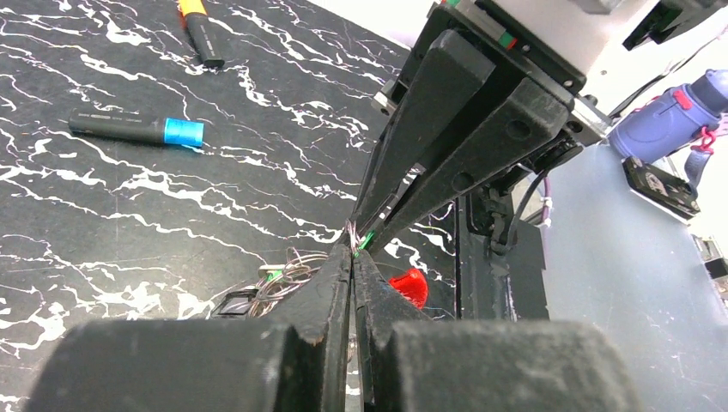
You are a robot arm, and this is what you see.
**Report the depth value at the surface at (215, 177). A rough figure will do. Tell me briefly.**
Approximately 14 inches.

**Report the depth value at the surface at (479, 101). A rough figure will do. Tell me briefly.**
Approximately 6 inches.

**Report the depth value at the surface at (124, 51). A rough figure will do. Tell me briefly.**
Approximately 15 inches.

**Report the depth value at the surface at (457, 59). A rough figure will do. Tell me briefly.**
Approximately 5 inches.

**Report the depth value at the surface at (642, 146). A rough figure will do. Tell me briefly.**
Approximately 27 inches.

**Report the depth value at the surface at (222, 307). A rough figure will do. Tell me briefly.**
Approximately 11 inches.

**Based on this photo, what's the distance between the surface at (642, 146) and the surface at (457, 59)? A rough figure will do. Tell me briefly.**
Straight line: 30 inches.

